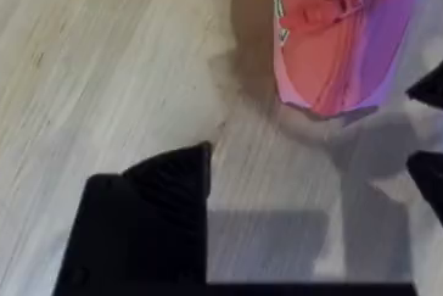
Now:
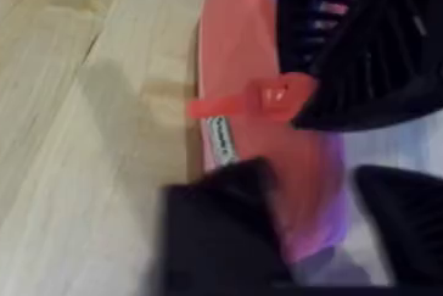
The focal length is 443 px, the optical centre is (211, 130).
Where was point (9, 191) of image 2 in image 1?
[128, 29]
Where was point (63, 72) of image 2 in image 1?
out of view
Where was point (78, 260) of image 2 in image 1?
[174, 86]
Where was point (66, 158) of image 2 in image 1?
[171, 9]
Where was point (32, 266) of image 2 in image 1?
[142, 85]
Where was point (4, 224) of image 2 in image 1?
[124, 53]
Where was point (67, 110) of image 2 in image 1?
out of view
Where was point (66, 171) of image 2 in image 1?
[170, 18]
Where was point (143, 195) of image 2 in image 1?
[226, 45]
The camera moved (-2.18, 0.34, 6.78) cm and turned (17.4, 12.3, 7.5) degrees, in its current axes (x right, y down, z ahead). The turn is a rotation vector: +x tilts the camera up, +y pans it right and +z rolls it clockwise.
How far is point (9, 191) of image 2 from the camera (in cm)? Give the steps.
Match in image 1: (128, 29)
Lens distortion: small
Corrected for the turn = (128, 29) rotated by (-17.4, -12.3, -7.5) degrees = (22, 182)
Shift in x = 22 - 9 = 13 px
Pixels from centre = 22 - 211 = -189 px
Depth = (focal length × move right - pixels from centre × move ahead) / shift = (443 × (-2.18) - (-189) × 6.78) / 13 = (-965.74 - (-1281.42)) / 13 = 315.68 / 13 = 24.3 cm
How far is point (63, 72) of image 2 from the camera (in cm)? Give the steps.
Match in image 1: out of view, so can't triangulate
Depth ≈ 29.6 cm
